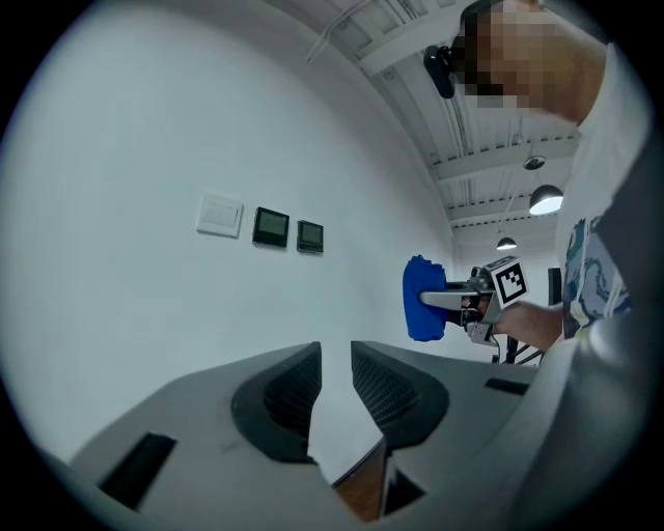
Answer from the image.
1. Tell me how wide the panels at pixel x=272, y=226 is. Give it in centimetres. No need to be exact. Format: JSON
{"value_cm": 9}
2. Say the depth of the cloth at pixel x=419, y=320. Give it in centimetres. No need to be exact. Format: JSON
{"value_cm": 25}
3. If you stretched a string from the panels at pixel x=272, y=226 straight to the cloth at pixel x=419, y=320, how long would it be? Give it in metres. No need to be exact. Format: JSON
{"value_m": 0.39}
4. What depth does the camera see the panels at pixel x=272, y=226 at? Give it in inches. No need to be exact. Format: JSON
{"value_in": 15}
